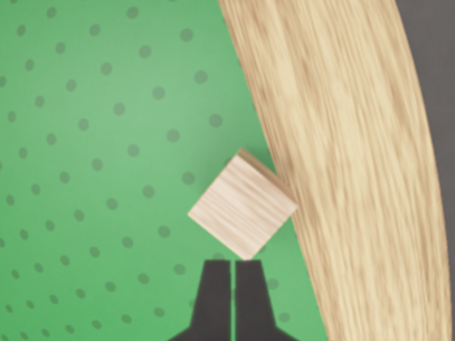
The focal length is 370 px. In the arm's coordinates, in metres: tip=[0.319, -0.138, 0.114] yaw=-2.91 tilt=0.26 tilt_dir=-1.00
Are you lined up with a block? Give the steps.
Block: pixel (245, 205)
Going straight down, the gripper lands at: (246, 214)
Offset right in the picture ≈ -0.001 m
Offset up in the picture ≈ 0.005 m
Picture right, in the arm's axes = (cos(yaw), sin(yaw)) = (cos(-2.91), sin(-2.91)) = (-0.973, -0.230)
Picture up, in the arm's axes = (-sin(yaw), cos(yaw)) = (0.230, -0.973)
Move = offset right × picture right + offset up × picture up = -0.001 × (-0.973, -0.230) + 0.005 × (0.230, -0.973) = (0.002, -0.005) m
Target = tip + move = (0.319, -0.138) + (0.002, -0.005) = (0.321, -0.143) m
Distance to move = √(0.002² + (-0.005)²) = 0.005 m
Lined up (within 0.02 m)? 0.005 < 0.02, so yes
